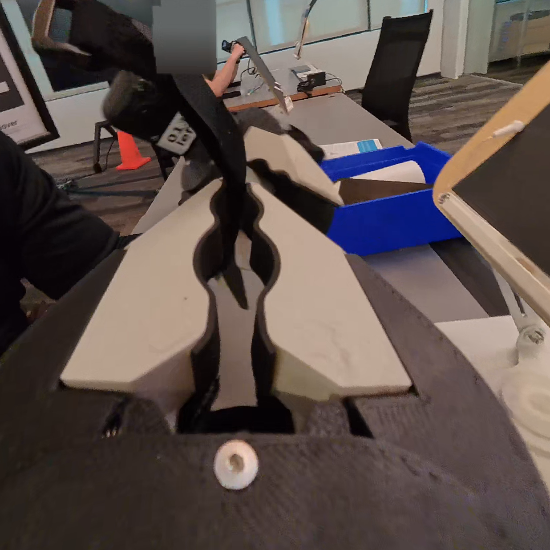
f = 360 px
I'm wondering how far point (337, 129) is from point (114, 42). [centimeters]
The distance is about 131.7cm.
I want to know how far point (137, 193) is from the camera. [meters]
About 2.957m.
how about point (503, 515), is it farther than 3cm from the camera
yep
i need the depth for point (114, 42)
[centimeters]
The camera is 7.9cm from point (114, 42).
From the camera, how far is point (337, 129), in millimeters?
Around 1275mm.
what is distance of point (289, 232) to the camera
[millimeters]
It's roughly 102mm from the lens.
